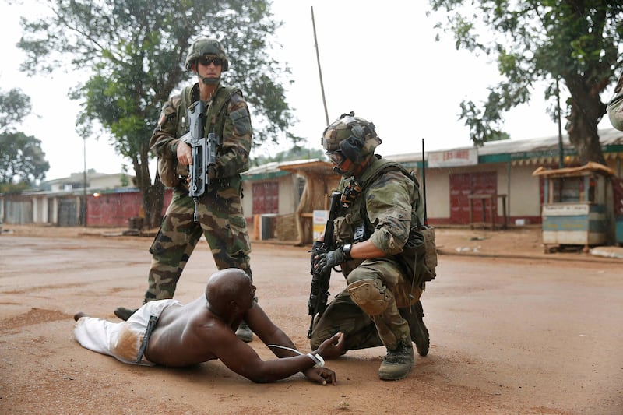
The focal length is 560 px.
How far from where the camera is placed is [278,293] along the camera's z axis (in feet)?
20.3

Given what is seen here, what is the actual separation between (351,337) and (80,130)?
22.5 metres

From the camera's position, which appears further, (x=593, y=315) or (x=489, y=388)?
(x=593, y=315)

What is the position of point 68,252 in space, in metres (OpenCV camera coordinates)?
(-5.07, 0.94, 11.81)

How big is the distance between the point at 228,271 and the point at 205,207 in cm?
111

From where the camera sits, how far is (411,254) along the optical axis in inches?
126

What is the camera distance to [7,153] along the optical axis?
52.2 meters

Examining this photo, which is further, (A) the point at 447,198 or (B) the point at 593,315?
(A) the point at 447,198

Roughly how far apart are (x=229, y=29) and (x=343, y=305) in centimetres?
1929

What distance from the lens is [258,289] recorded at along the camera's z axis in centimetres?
645

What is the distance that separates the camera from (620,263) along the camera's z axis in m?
10.7

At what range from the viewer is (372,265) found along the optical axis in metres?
3.09

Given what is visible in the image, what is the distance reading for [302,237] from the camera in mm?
15477

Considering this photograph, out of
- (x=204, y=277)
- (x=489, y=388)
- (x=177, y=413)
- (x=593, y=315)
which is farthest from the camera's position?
(x=204, y=277)

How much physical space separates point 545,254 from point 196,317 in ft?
37.0

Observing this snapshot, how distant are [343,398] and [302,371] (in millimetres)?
311

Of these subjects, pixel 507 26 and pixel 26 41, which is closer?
pixel 507 26

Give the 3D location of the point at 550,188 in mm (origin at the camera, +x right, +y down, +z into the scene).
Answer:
(5614, -440, 13281)

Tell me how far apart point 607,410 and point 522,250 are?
12.0 metres

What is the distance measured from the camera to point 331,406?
2.51 meters

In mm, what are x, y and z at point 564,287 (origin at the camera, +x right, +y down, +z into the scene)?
(3179, 1006, 7082)

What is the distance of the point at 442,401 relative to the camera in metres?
2.66

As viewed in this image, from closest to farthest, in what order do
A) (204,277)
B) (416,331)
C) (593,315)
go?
(416,331), (593,315), (204,277)
